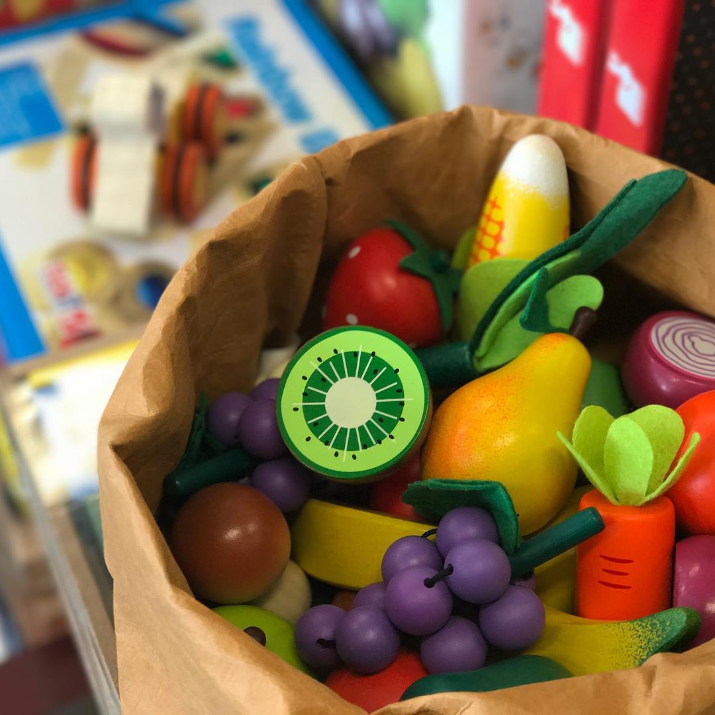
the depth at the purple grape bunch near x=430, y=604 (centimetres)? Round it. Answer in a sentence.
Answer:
In this image, the depth of the purple grape bunch near x=430, y=604 is roughly 40 centimetres.
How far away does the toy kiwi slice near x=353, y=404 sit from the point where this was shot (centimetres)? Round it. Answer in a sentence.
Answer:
The camera is separated from the toy kiwi slice near x=353, y=404 by 44 centimetres.
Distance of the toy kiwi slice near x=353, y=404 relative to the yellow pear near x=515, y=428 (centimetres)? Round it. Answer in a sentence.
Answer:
The distance from the yellow pear near x=515, y=428 to the toy kiwi slice near x=353, y=404 is 5 centimetres.
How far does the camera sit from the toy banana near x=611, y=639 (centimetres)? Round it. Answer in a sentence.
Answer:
The depth of the toy banana near x=611, y=639 is 41 centimetres.
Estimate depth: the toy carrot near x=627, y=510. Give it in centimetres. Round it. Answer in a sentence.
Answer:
Along the camera's viewing axis, the toy carrot near x=627, y=510 is 42 centimetres out.
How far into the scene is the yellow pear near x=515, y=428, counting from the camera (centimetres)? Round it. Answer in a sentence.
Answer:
The camera's distance to the yellow pear near x=515, y=428 comes out to 43 centimetres.
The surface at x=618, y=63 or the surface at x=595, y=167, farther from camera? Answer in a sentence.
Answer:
In this photo, of the surface at x=618, y=63 and the surface at x=595, y=167, the more distant one is the surface at x=618, y=63.
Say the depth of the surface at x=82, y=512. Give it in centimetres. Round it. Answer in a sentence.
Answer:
Looking through the camera, the surface at x=82, y=512 is about 53 centimetres away.
